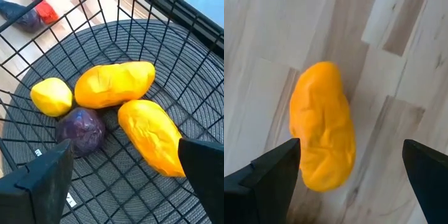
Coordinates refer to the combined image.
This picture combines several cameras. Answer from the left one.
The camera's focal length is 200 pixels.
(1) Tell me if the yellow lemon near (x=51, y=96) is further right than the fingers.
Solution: no
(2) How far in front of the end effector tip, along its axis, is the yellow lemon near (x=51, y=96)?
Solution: 6.9 inches
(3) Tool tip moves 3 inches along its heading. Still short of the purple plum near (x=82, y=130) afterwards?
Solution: yes
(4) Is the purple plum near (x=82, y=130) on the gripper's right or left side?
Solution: left
